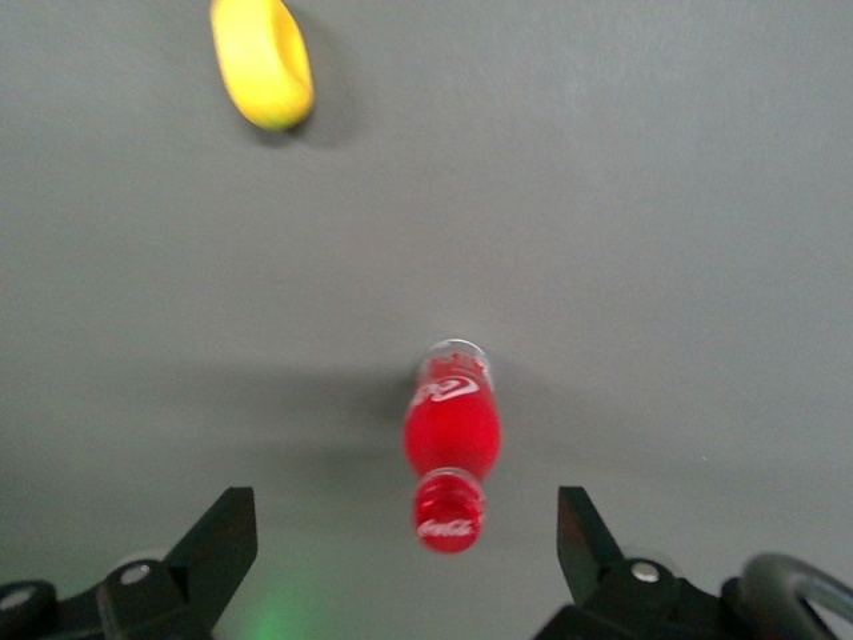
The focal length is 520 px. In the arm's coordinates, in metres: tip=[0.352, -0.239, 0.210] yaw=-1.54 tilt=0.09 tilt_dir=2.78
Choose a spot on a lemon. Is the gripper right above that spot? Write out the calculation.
Lemon: pixel (263, 63)
Where the gripper would land: (430, 330)
Offset right in the image ≈ -0.088 m
Offset up in the image ≈ 0.167 m
Image right, in the arm's axes = (cos(yaw), sin(yaw)) = (cos(-1.54), sin(-1.54)) = (0.031, -1.000)
Image up, in the arm's axes = (-sin(yaw), cos(yaw)) = (1.000, 0.031)
Move = offset right · image right + offset up · image up = -0.088 · (0.031, -1.000) + 0.167 · (1.000, 0.031) = (0.164, 0.093) m
Goal = tip + move = (0.352, -0.239) + (0.164, 0.093) = (0.516, -0.146) m
Distance to move = √(0.164² + 0.093²) = 0.189 m
Lined up (within 0.02 m)? 0.189 ≥ 0.02, so no
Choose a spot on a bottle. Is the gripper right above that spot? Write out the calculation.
Bottle: pixel (452, 447)
Where the gripper would land: (430, 330)
Offset right in the image ≈ 0.015 m
Offset up in the image ≈ -0.024 m
Image right, in the arm's axes = (cos(yaw), sin(yaw)) = (cos(-1.54), sin(-1.54)) = (0.031, -1.000)
Image up, in the arm's axes = (-sin(yaw), cos(yaw)) = (1.000, 0.031)
Move = offset right · image right + offset up · image up = 0.015 · (0.031, -1.000) + (-0.024) · (1.000, 0.031) = (-0.024, -0.016) m
Goal = tip + move = (0.352, -0.239) + (-0.024, -0.016) = (0.328, -0.255) m
Distance to move = √((-0.024)² + (-0.016)²) = 0.029 m
Lined up (within 0.02 m)? 0.029 ≥ 0.02, so no
